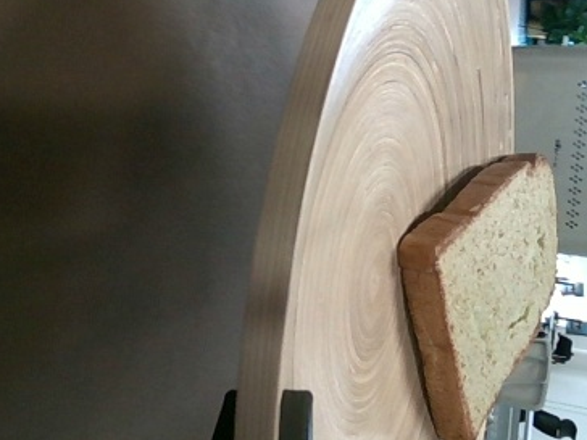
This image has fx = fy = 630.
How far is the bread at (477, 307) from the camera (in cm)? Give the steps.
Actual size ~ 13.1 cm
Opposite edges: (477, 173), (477, 435)
Size in pixels = 435 - 173 = 262 px
Depth = focal length * actual size / size in pixels = 630 * 13.1 / 262 = 31.5 cm
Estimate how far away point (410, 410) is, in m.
0.291
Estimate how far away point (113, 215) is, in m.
0.206
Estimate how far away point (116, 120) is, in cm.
20.4
